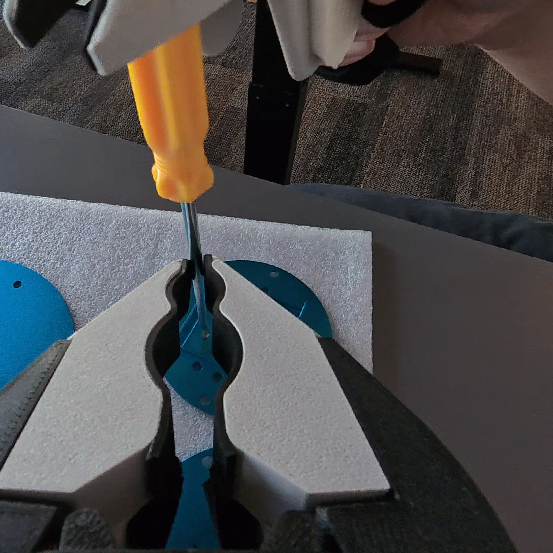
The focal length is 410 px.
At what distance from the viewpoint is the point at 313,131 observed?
1393 mm

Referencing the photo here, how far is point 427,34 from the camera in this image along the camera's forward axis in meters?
0.178

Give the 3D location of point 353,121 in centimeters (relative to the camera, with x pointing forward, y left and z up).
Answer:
(143.4, -22.5, 49.9)

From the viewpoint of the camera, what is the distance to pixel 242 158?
4.196 ft

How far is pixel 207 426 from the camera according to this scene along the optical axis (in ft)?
0.538

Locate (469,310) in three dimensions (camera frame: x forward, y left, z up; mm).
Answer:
(213, -87, -17)

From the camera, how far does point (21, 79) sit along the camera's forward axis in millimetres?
1413

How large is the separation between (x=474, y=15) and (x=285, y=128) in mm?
529

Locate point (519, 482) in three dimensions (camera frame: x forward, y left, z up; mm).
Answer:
(171, -88, -79)

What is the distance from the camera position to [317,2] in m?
0.097

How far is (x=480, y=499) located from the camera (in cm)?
6.8

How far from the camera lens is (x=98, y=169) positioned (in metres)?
0.243

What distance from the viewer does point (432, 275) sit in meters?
0.223

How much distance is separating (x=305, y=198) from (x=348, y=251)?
1.73 inches
